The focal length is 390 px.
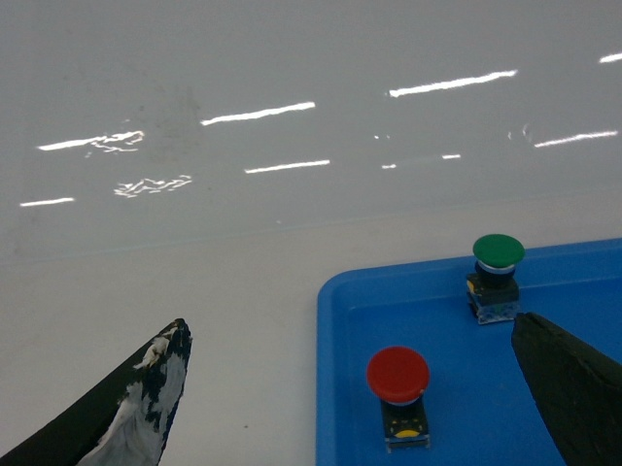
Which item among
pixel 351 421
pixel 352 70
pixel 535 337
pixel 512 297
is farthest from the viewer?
pixel 352 70

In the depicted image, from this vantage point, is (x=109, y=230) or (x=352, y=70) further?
(x=109, y=230)

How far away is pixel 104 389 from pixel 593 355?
0.315ft

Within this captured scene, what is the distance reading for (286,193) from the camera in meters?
0.534

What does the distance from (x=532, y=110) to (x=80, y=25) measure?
0.578 meters

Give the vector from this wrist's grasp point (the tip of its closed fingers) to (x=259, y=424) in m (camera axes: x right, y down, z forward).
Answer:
(-0.056, 0.124, 0.206)

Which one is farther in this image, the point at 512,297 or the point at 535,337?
the point at 512,297

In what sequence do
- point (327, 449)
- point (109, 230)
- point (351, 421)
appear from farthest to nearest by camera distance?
point (109, 230) > point (351, 421) > point (327, 449)

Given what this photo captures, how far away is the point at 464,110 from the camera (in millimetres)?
495

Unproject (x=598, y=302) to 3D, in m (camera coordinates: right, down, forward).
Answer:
(0.249, 0.056, 0.345)

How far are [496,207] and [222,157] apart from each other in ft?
1.206

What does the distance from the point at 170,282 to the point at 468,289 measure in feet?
1.125

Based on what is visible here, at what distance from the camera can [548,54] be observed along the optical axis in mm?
473

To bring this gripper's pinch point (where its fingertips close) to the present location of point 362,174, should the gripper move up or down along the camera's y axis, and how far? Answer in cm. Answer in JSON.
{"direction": "up", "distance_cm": 11.1}

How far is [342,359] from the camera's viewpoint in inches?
12.79

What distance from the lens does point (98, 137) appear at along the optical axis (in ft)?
1.741

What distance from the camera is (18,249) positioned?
22.70 inches

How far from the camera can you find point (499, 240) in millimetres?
319

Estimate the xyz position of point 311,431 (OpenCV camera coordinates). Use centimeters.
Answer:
(-0.6, 14.6, 29.5)

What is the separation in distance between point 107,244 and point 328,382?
1.407ft

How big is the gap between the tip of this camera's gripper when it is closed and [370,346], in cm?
26.0

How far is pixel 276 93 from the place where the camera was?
19.82 inches

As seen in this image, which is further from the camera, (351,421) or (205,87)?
(205,87)

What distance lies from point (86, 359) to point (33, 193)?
0.976 ft

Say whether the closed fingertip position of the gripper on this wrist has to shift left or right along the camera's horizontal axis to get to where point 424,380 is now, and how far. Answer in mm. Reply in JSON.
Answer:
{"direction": "right", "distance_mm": 54}

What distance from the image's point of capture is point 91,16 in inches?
19.11

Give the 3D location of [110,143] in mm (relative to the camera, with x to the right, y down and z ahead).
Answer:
(-285, -133, 532)
